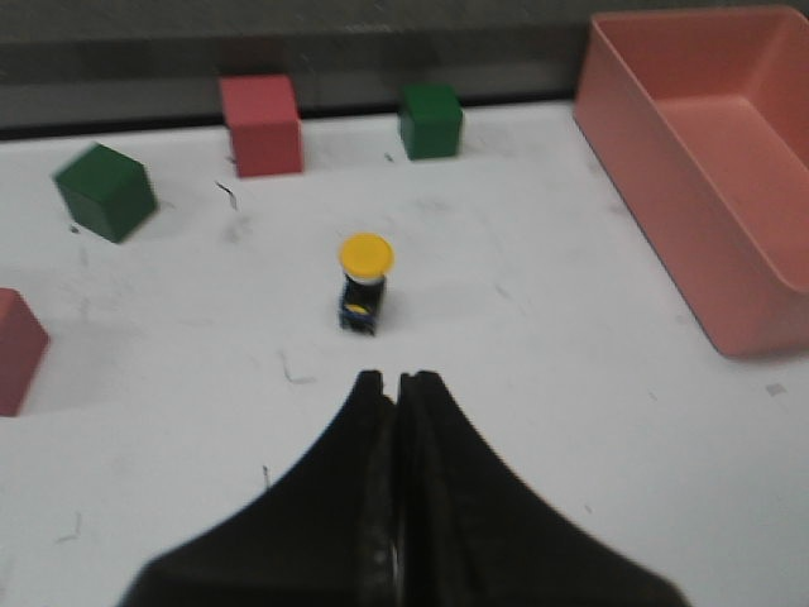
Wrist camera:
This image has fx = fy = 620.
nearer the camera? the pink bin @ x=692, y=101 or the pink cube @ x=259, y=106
The pink cube
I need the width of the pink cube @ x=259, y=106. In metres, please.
0.057 m
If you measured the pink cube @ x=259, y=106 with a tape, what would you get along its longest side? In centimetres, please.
8.4 cm
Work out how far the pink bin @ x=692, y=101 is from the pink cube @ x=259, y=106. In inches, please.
18.5 in
